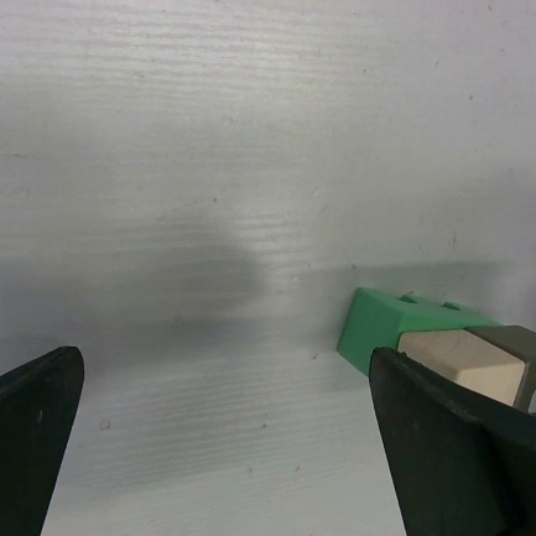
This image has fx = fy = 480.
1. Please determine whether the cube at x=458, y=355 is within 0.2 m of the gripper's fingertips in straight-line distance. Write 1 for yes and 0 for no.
1
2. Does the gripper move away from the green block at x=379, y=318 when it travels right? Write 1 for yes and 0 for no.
0
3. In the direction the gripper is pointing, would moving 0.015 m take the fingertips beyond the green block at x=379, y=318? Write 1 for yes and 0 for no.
0
